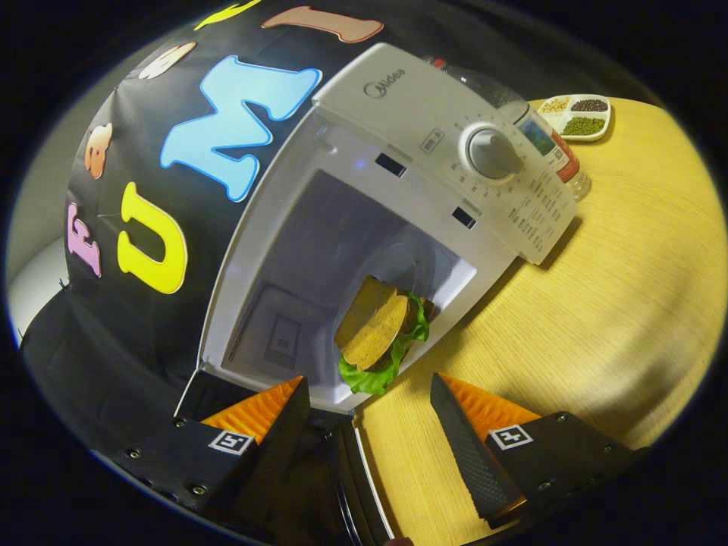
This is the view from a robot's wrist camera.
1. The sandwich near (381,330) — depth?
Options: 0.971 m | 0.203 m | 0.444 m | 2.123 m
0.203 m
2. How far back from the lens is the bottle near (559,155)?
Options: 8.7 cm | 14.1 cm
14.1 cm
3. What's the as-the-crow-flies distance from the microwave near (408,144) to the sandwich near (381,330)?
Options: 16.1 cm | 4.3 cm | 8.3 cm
16.1 cm
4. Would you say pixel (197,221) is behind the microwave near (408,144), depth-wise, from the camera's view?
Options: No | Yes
Yes
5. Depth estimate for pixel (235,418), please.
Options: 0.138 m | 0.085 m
0.085 m
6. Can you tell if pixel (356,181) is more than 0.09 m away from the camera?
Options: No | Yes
Yes
